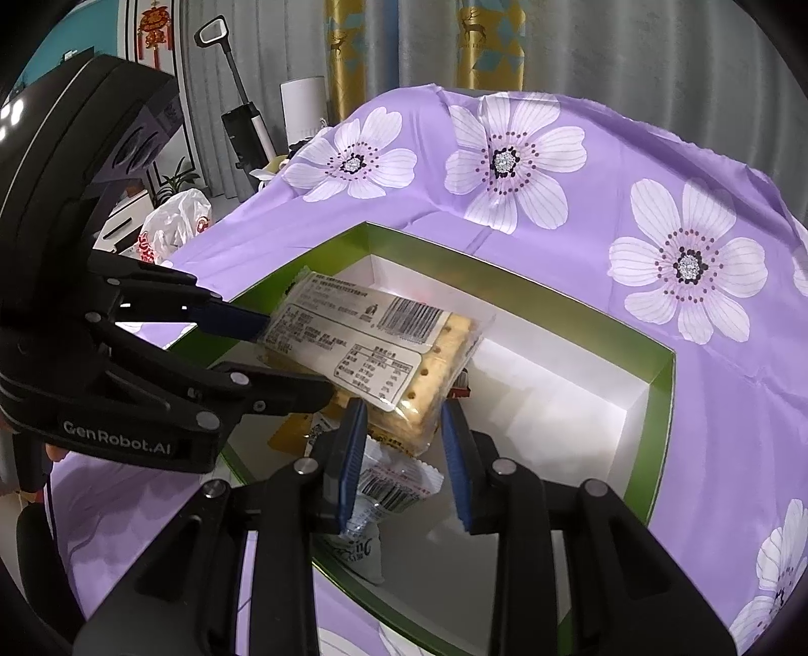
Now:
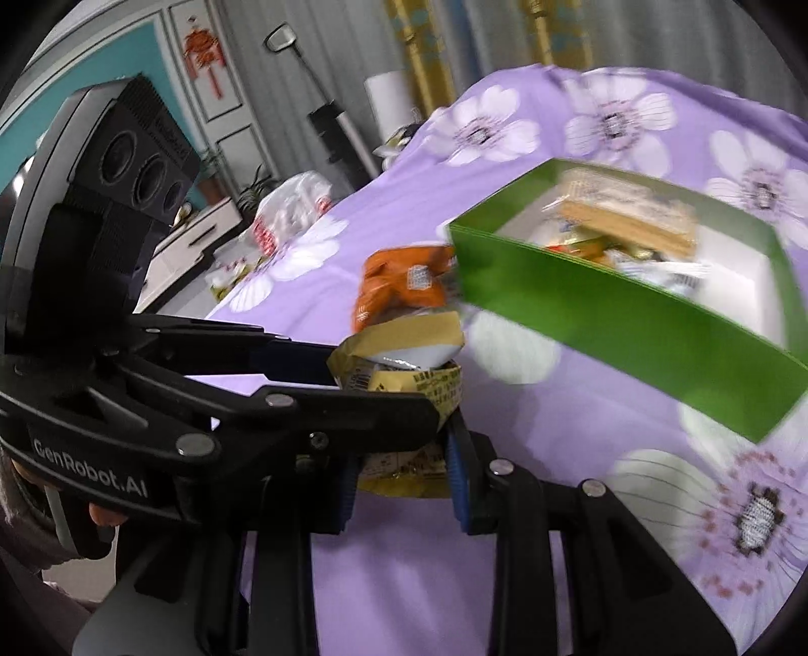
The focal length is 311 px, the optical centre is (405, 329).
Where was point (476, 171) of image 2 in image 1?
[326, 214]
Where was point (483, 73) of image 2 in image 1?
[400, 87]
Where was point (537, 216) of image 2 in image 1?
hidden
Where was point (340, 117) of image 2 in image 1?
[254, 120]
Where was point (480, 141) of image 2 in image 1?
[353, 169]
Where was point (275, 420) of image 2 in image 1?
on the gripper
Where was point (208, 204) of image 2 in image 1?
[128, 196]
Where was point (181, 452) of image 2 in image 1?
on the gripper
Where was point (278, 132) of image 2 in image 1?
[205, 125]
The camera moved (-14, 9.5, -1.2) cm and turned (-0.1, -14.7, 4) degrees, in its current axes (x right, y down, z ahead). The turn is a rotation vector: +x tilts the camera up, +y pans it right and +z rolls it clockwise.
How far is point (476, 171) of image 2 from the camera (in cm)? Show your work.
Match in image 1: (326, 214)
Lens distortion: too large to triangulate
Depth by eye ~ 45.6 cm
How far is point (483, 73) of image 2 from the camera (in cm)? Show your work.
Match in image 1: (400, 87)
Lens distortion: too large to triangulate
Depth by eye ~ 75.9 cm
